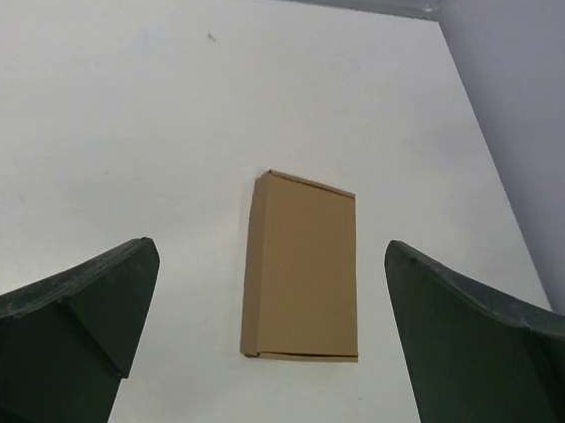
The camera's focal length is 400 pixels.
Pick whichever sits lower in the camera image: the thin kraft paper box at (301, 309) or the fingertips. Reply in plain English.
The thin kraft paper box at (301, 309) is lower in the camera image.

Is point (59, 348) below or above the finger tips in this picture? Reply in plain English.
Point (59, 348) appears below the finger tips in the picture.

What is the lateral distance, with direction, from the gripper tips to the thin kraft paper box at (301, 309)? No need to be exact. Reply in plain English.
I'd say 24 mm to the right.

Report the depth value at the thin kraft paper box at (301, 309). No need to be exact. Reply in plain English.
423 mm.

